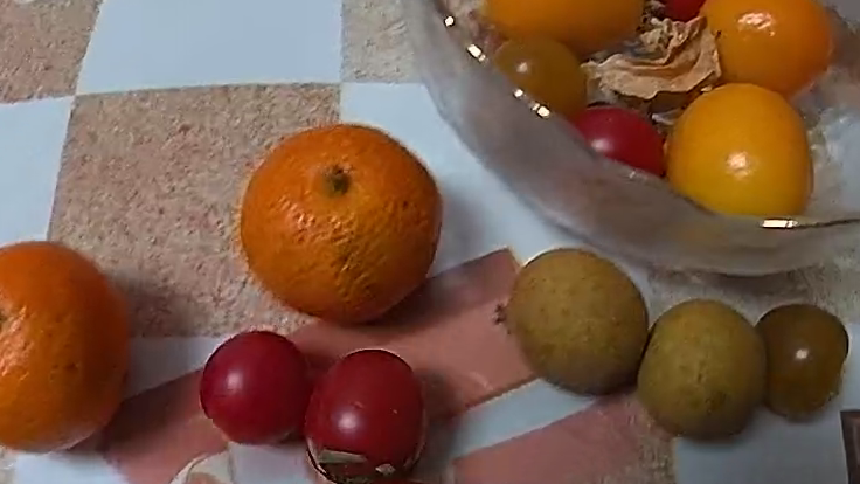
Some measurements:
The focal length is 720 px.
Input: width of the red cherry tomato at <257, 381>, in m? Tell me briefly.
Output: The red cherry tomato at <257, 381> has a width of 0.020 metres.
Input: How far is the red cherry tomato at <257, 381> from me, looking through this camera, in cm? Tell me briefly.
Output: The red cherry tomato at <257, 381> lies at roughly 12.1 centimetres from the camera.
